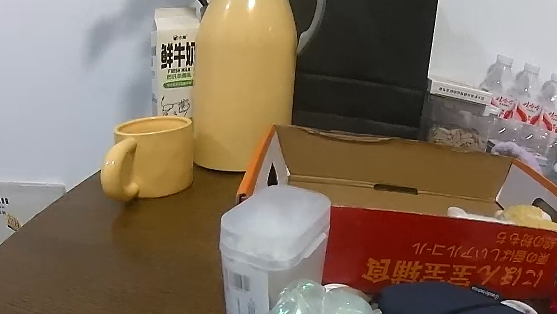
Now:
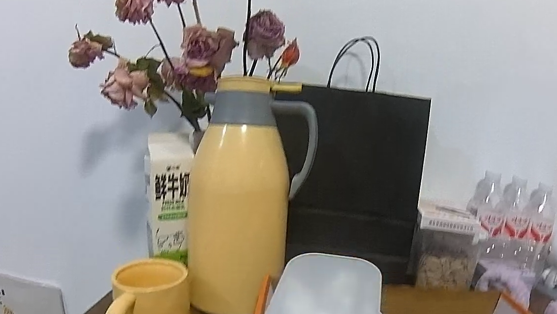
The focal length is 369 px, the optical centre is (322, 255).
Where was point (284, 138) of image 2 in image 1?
[292, 9]
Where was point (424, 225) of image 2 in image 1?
[434, 91]
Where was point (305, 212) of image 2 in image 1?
[313, 78]
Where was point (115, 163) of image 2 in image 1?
[120, 51]
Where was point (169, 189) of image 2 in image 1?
[175, 57]
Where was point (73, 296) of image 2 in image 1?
hidden
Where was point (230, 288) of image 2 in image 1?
[235, 141]
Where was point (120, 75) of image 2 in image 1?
out of view
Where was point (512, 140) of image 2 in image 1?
[525, 30]
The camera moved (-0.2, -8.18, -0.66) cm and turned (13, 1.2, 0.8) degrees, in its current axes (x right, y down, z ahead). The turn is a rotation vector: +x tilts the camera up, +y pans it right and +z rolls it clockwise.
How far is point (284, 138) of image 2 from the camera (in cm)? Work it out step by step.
In image 1: (292, 9)
Lens distortion: too large to triangulate
Estimated depth ~ 56.3 cm
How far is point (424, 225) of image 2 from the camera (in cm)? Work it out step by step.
In image 1: (434, 91)
Lens distortion: too large to triangulate
Estimated depth ~ 53.7 cm
